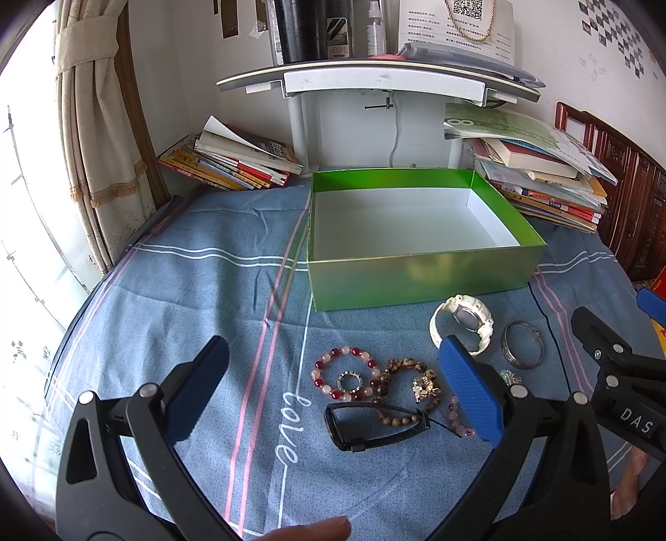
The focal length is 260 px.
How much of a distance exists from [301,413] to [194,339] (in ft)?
0.483

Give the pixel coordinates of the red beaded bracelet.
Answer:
(344,375)

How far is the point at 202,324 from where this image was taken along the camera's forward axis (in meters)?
0.264

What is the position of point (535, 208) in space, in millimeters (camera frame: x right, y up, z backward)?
(373, 103, -355)

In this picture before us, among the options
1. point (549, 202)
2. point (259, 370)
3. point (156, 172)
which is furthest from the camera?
point (156, 172)

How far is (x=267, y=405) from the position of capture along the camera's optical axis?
0.196m

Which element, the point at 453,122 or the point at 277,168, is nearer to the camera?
the point at 453,122

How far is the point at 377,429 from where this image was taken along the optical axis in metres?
0.176

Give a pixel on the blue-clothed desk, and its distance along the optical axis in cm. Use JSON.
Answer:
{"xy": [200, 291], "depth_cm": 30.1}

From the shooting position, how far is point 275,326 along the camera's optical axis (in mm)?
259

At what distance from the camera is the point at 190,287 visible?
0.309 meters

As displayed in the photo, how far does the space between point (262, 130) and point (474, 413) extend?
2.129 feet

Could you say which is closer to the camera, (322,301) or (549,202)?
(322,301)

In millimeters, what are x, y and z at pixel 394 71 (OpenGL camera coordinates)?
(70, 218, -223)

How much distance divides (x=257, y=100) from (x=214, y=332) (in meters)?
0.523

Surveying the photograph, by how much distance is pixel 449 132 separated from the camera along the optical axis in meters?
0.306

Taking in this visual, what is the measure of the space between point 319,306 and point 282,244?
13.2 centimetres

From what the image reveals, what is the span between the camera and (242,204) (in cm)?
45.6

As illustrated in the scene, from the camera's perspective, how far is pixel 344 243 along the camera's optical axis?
351 mm
